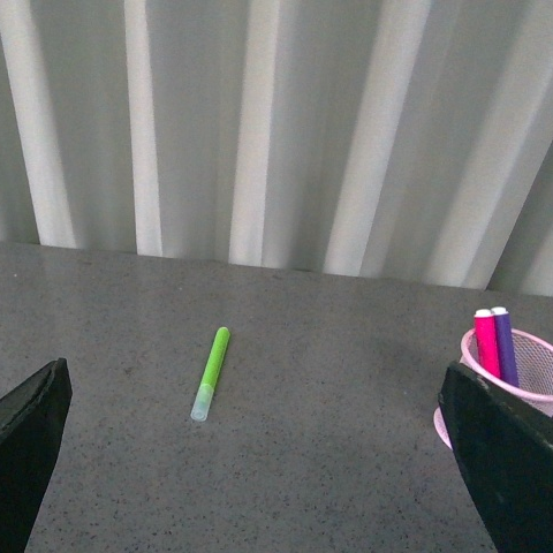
Along the approach direction, how far must the gripper still advance to reach the purple pen? Tell me briefly.
9.0 inches forward.
Measure the sideways offset of the purple pen from the jaws. Tell me briefly.
Probably 9.8 inches right.
